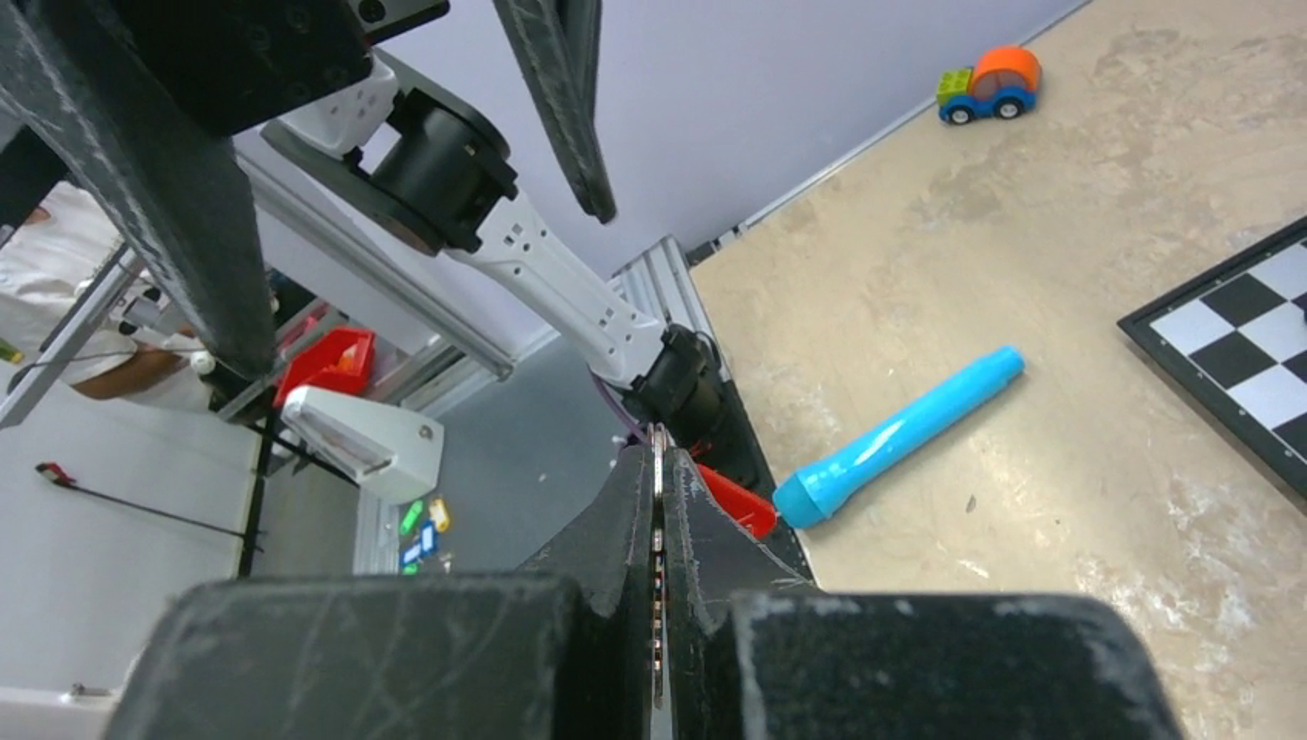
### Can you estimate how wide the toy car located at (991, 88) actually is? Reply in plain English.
The breadth of the toy car located at (991, 88) is about 0.061 m.

